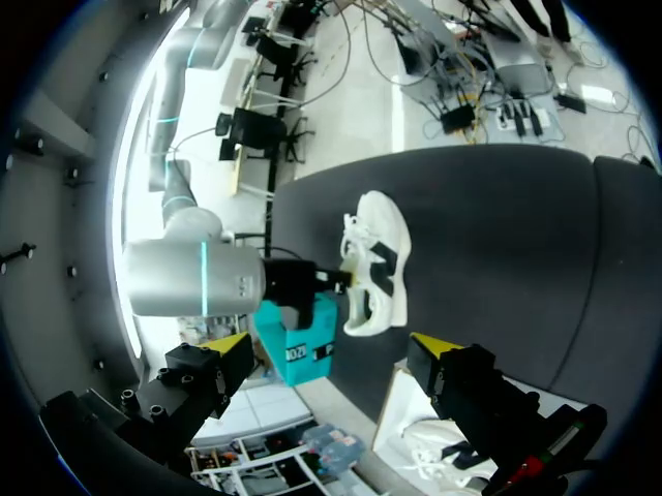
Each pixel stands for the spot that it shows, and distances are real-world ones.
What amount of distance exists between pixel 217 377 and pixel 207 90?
13.029 ft

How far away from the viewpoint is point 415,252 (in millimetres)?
400

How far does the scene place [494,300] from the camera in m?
0.27

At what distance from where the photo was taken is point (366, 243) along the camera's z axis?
0.40 meters

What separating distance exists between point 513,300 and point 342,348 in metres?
0.49

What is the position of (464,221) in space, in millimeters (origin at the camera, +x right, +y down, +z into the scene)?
(217, -54, 310)

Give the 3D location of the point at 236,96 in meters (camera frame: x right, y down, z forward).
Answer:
(-1.559, -2.559, 2.604)

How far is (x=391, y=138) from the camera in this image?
51.99 inches

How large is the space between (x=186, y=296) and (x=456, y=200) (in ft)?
1.36

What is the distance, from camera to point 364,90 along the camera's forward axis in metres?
1.49

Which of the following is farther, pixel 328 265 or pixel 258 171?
pixel 258 171

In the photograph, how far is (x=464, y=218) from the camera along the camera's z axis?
1.012 feet

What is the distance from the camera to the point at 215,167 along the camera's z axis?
8.770 feet

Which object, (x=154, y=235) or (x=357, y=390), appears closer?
(x=357, y=390)

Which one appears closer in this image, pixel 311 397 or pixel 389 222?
pixel 389 222

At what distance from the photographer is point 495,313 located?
0.26 meters

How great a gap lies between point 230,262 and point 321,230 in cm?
46.6

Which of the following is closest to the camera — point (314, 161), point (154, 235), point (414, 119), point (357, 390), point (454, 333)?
point (454, 333)

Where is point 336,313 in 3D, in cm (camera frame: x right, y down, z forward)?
(1.2, 17.5, 62.7)

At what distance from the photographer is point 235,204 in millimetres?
2937

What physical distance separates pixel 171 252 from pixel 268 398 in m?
3.44

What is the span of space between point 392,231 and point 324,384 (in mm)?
2441

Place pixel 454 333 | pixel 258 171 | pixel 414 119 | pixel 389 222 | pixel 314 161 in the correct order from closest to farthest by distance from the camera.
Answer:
pixel 454 333 < pixel 389 222 < pixel 414 119 < pixel 314 161 < pixel 258 171
